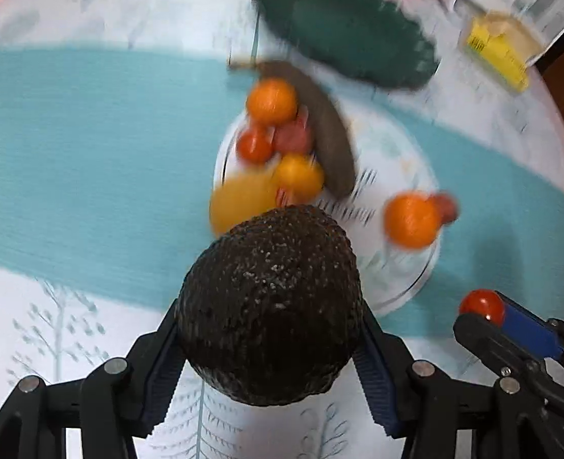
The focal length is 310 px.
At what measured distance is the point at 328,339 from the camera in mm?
85

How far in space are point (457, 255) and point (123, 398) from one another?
0.279 m

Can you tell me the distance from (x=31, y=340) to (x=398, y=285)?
0.893ft

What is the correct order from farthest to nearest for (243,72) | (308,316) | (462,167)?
(462,167)
(243,72)
(308,316)

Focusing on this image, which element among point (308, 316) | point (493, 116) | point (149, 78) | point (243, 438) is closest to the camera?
point (308, 316)

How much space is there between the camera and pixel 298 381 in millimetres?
83

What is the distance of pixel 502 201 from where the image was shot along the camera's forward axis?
300mm

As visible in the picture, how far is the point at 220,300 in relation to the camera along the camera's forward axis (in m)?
0.084

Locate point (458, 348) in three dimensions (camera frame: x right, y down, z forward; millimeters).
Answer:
(155, 103, 228)

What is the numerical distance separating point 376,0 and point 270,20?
0.688 ft

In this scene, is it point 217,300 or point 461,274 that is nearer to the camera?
point 217,300

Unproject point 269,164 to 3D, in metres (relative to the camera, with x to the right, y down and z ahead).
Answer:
(-0.009, -0.047, 0.224)

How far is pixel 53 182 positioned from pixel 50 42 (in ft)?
0.617

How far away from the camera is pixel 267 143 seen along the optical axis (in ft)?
0.705

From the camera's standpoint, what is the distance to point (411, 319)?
0.225 metres

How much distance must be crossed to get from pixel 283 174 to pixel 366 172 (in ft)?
0.288

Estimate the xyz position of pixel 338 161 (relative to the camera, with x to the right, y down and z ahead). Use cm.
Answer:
(4.1, -4.9, 21.9)

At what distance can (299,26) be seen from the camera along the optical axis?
297 mm

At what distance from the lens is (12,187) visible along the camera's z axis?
176 millimetres

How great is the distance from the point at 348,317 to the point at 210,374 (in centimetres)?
4.5

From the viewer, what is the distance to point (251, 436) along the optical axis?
171 mm

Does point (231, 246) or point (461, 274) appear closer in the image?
point (231, 246)

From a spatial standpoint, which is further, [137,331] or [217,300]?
[137,331]
